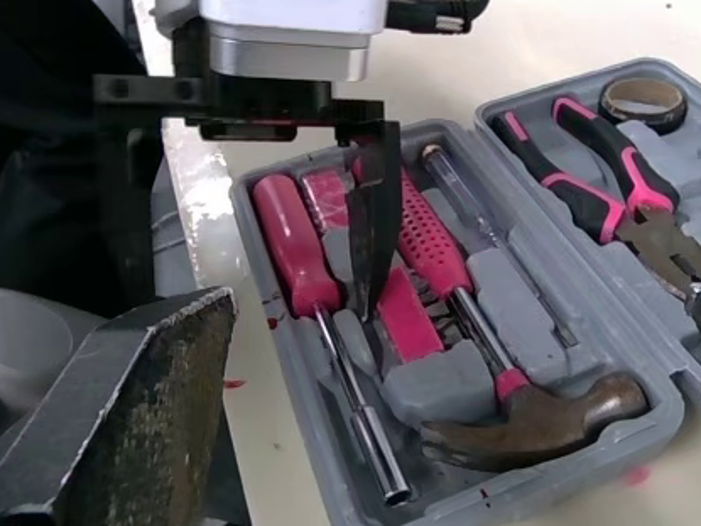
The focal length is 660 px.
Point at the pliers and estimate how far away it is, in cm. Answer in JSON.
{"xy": [659, 242], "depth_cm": 26.9}
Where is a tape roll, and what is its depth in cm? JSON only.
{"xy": [646, 104], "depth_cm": 33.9}
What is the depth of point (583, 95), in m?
0.352
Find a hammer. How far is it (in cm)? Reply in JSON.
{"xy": [536, 420], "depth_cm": 21.5}
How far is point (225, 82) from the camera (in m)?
0.205
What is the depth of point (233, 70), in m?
0.169
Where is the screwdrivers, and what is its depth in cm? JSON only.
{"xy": [303, 257], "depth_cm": 27.6}
